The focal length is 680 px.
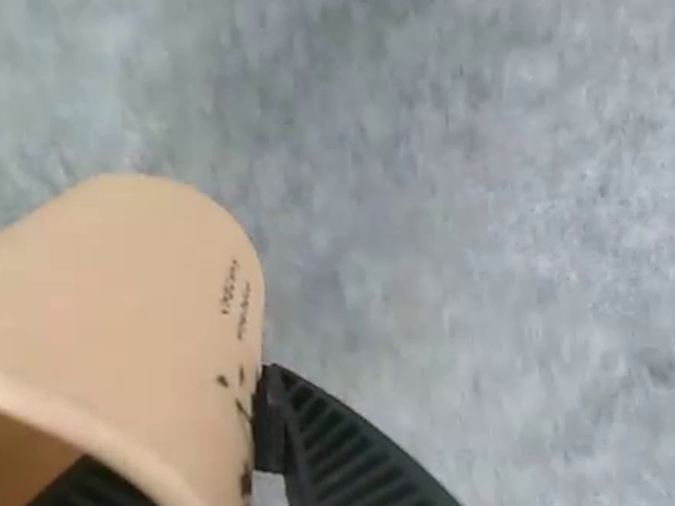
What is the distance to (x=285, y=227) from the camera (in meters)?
0.272

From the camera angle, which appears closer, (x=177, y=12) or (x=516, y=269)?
(x=177, y=12)

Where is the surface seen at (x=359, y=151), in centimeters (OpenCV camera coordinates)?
(0.9, -4.0, 27.3)

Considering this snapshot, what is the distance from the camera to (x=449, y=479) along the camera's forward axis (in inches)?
11.41

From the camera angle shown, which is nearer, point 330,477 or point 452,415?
point 330,477

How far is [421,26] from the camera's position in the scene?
0.272 m

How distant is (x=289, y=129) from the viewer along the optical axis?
0.882 feet

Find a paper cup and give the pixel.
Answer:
[67, 318]

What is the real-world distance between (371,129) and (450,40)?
0.047 meters

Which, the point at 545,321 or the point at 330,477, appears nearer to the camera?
the point at 330,477

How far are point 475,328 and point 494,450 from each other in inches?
2.10

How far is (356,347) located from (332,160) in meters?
0.076

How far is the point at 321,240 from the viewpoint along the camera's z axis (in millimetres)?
274

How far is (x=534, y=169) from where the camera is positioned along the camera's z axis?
0.931 ft

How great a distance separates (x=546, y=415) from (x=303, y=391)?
7.84 inches

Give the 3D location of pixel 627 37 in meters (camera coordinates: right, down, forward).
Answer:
(0.116, -0.087, 0.284)

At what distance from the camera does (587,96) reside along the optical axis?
284mm

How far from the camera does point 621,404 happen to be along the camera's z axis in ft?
0.976
